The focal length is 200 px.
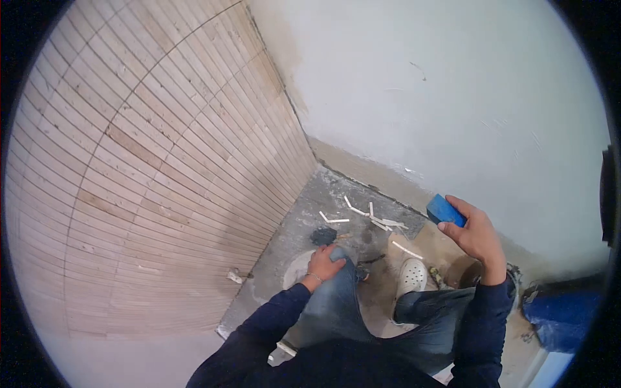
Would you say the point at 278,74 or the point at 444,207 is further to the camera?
the point at 278,74

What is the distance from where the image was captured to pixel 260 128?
0.530 metres

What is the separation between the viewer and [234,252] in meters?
0.681

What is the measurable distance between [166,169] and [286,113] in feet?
1.289

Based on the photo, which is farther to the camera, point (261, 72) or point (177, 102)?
point (261, 72)

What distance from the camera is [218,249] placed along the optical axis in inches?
23.52

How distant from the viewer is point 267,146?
58.7cm

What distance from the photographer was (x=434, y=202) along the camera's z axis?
0.344 meters

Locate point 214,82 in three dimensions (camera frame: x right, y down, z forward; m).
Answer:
(-0.206, -0.240, 0.339)

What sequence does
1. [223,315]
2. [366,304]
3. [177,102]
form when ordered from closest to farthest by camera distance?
[177,102] < [366,304] < [223,315]

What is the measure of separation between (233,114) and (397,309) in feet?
2.698

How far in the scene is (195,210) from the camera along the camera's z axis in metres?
0.454

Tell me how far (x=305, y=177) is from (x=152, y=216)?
2.153 ft

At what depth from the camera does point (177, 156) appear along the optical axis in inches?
13.69

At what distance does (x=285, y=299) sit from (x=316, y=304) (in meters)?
0.120

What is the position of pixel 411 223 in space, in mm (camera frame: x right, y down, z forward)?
(423, 118, 770)

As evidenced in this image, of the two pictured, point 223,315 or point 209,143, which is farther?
point 223,315

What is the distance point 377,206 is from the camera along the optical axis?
2.736 feet

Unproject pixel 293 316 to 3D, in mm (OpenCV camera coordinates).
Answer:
(-45, 292, 419)

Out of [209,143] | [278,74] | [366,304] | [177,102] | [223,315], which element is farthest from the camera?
[223,315]

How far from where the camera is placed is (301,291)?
0.459 metres

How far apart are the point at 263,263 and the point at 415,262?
2.136 ft

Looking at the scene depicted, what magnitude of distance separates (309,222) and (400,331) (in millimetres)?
635
